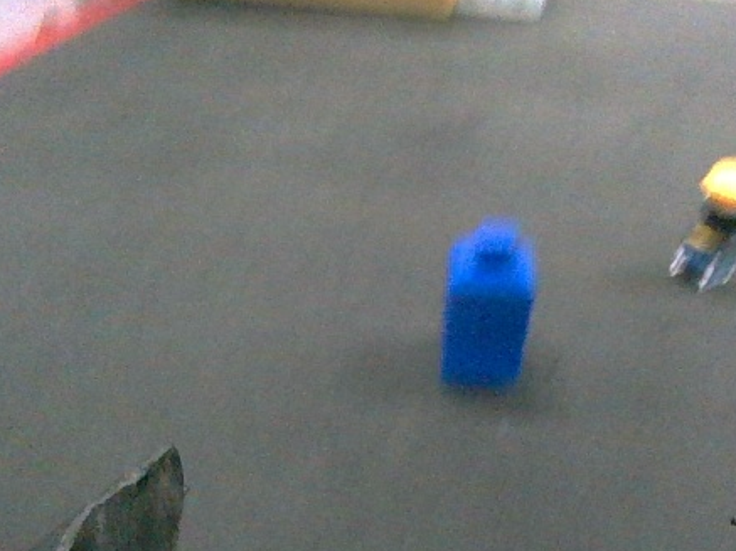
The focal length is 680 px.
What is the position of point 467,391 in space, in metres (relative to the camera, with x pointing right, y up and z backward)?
(0.058, -0.068, -0.390)

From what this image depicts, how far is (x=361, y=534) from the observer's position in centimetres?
31.4

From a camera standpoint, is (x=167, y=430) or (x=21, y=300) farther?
(x=21, y=300)

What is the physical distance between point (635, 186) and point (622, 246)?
120 millimetres

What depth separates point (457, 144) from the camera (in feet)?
2.262

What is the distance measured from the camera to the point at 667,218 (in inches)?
22.18

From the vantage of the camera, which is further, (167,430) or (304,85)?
(304,85)

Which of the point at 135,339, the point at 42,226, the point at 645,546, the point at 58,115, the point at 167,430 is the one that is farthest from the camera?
the point at 58,115

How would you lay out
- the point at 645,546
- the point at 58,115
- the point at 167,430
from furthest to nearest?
the point at 58,115 > the point at 167,430 > the point at 645,546

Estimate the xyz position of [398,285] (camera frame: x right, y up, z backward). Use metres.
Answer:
(0.022, -0.008, -0.480)

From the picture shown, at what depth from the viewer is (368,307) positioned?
45.9cm

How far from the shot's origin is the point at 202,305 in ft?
1.509

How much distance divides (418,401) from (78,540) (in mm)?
318

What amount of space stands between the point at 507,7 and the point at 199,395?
3.118ft

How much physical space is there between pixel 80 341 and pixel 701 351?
39.2 centimetres

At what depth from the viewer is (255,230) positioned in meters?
0.545

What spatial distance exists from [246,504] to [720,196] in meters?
0.355

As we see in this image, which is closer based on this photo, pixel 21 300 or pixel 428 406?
pixel 428 406

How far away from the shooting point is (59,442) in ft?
1.185

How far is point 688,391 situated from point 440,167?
327 mm

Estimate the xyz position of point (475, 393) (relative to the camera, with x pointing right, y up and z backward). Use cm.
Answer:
(6.3, -6.9, -38.9)

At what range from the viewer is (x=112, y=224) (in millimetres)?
549

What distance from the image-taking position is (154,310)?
456mm
